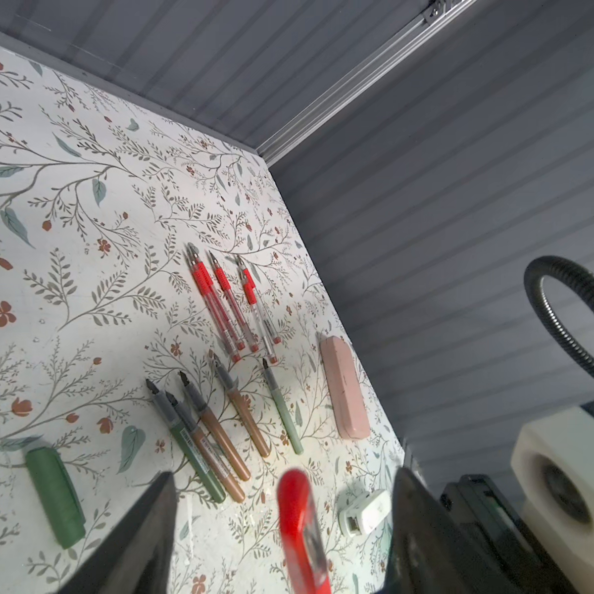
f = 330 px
Q1. The smooth mustard-brown plastic pen at (208, 417): still ahead of the fingertips after they advance 0.08 metres in the direction they face? Yes or no?
A1. Yes.

Q2. How much do the fingers need to go left or right to get in line with the smooth mustard-brown plastic pen at (208, 417)? (in m) Use signs: + is right.
A2. -0.071

